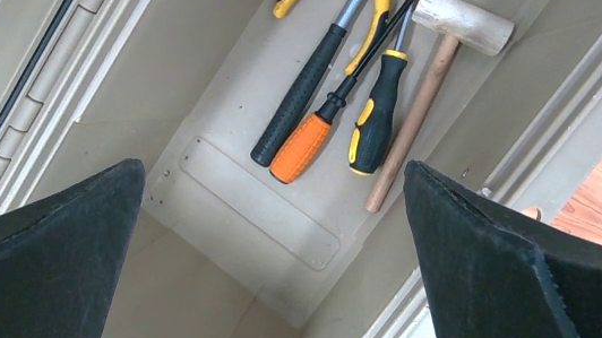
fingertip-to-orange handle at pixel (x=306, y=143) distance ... 21.4 centimeters.
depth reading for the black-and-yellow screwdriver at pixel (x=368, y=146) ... 34.8 centimeters.
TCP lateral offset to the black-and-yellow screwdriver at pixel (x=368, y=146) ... 6.7 centimeters right.
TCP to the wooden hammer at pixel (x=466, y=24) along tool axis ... 18.6 centimeters.
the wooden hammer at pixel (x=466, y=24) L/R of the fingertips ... Right.
